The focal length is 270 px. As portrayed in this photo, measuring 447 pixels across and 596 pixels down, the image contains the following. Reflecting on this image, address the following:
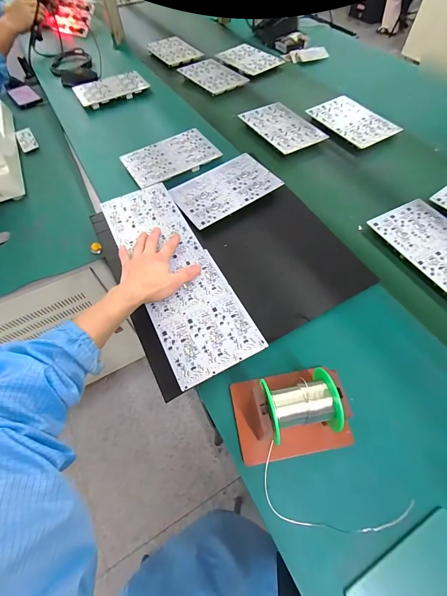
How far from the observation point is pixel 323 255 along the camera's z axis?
49.1 cm

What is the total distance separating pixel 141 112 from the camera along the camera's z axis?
793 millimetres

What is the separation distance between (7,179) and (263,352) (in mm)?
686

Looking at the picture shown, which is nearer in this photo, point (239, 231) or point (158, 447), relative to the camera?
point (239, 231)

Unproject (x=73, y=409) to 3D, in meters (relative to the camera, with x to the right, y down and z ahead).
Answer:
(-0.565, 0.421, 1.026)

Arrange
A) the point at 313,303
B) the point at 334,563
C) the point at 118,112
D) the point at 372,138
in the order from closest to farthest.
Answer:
the point at 334,563 → the point at 313,303 → the point at 372,138 → the point at 118,112

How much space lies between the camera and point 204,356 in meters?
0.389

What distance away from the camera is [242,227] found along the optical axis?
1.753 ft

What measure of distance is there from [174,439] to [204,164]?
35.91 inches

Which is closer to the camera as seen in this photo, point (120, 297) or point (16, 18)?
point (120, 297)

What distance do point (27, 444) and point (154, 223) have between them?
0.396 meters

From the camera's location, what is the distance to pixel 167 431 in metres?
1.013

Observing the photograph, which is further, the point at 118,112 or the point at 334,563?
the point at 118,112

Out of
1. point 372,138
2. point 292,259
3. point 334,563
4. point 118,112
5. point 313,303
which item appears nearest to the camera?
point 334,563

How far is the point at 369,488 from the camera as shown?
0.331 meters

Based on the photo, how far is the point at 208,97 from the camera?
31.13 inches

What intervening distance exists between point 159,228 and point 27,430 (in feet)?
1.199

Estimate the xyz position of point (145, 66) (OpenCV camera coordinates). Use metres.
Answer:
(-0.264, -0.782, 0.920)

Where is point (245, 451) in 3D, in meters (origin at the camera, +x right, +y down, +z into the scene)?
(0.028, 0.192, 0.341)

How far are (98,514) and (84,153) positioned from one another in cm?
111.4

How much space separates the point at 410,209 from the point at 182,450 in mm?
987

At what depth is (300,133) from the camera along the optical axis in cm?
67.2

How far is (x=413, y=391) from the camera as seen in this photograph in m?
0.367
